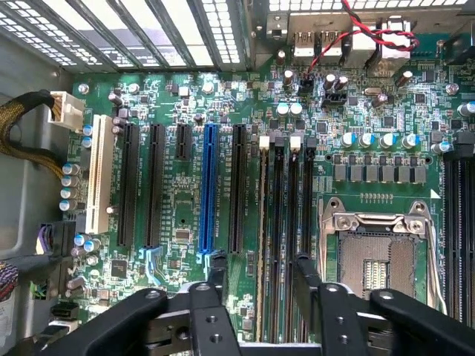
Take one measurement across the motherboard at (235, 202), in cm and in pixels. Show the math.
Actual size ≈ 26.3 cm
Opposite edges: (75, 221), (443, 178)
Size in the image = √((443 − 75)² + (221 − 178)²) = 371 px
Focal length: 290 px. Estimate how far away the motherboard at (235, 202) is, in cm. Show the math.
Distance from the camera = focal length × actual size ÷ size in the image = 290 × 26.3 ÷ 371 = 20.6 cm
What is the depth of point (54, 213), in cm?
21.9
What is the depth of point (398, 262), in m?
0.193
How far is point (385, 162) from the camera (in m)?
0.199
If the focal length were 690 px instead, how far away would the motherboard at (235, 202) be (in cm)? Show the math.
Distance from the camera = focal length × actual size ÷ size in the image = 690 × 26.3 ÷ 371 = 48.9 cm
